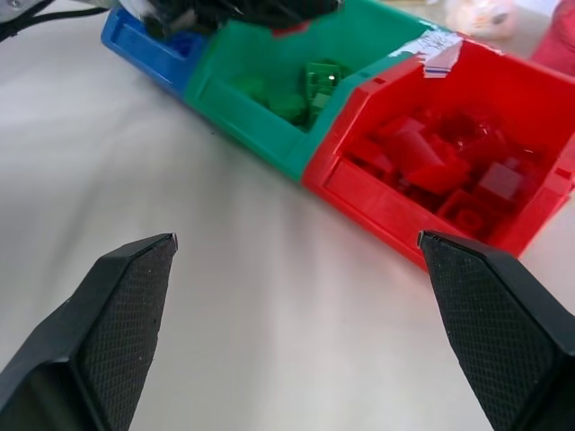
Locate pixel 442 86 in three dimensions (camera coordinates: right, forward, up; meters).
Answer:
(0.130, 0.285, 0.104)

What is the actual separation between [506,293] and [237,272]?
0.158 meters

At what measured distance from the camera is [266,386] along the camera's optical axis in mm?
167

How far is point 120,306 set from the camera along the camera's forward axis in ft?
0.221

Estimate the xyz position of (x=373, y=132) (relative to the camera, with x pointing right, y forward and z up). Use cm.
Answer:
(6.0, 23.2, 5.4)

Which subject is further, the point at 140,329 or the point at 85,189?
the point at 85,189

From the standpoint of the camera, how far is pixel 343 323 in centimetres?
19.0

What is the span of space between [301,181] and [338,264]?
0.057 meters

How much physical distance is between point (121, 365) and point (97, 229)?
0.177 m

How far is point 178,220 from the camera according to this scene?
23.0 cm

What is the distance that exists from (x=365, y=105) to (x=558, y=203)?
0.111m

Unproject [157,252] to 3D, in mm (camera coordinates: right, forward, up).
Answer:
(-31, 88, -10)

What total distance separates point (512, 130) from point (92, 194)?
31.3cm

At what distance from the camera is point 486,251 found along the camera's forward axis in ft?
0.256

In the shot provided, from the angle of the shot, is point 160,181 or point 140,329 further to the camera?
point 160,181

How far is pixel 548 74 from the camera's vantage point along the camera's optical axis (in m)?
0.248

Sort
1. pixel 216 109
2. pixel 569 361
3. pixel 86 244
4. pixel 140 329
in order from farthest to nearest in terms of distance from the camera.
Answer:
pixel 216 109 > pixel 86 244 > pixel 140 329 > pixel 569 361

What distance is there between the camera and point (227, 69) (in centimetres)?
27.2

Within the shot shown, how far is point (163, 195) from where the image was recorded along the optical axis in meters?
0.243

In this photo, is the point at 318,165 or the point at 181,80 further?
the point at 181,80

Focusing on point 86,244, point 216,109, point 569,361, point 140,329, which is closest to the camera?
point 569,361

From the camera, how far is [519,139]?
0.890 feet

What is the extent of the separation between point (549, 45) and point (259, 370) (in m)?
0.452
